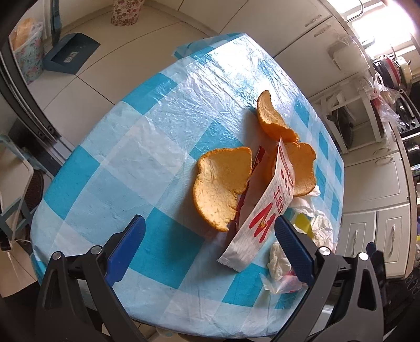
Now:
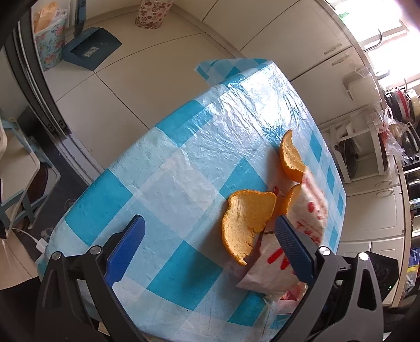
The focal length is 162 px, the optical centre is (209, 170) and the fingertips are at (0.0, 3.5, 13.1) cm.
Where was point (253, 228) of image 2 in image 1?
[234, 189]
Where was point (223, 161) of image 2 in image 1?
[191, 124]
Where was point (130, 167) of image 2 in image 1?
[97, 139]
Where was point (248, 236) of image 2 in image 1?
[230, 198]
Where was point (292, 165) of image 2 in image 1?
[268, 120]
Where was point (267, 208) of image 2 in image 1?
[244, 164]
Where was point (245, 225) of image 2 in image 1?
[224, 188]
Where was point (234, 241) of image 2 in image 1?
[214, 207]
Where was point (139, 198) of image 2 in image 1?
[106, 166]
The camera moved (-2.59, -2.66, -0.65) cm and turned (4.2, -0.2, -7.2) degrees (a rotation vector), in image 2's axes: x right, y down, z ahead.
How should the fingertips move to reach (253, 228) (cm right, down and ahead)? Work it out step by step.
Same point in image 1: (234, 189)
Lens distortion: too large to triangulate
Estimated depth: about 15.7 cm
Right of the camera: about 4.7 cm
Down from the camera: about 5.9 cm
Offset = (right, down, depth) - fingertips = (4.7, 5.9, 15.7) - (0.0, 3.5, 13.1) = (4.7, 2.4, 2.6) cm
Between the fingers? no
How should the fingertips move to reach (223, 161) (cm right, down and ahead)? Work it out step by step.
Same point in image 1: (191, 124)
Lens distortion: small
Corrected for the turn = (191, 124) rotated by (-4.2, 0.2, 7.2) degrees = (197, 135)
Shift in x = 197 - 223 = -26 px
Pixels from centre = 197 - 209 = -12 px
Depth = (focal length * move right - pixels from centre * move ahead) / shift = (162 * (-2.59) - (-12) * (-0.65)) / (-26) = (-419.58 - 7.8) / (-26) = -427.38 / (-26) = 16.4 cm
Right of the camera = (x - centre x) * depth / focal length = (223 - 209) * 16.4 / 162 = 1.4 cm
Down from the camera = (y - centre y) * depth / focal length = (161 - 170) * 16.4 / 162 = -0.9 cm
Offset = (right, down, depth) - fingertips = (1.4, -0.9, 16.4) - (0.0, 3.5, 13.1) = (1.4, -4.4, 3.3) cm
Between the fingers? no
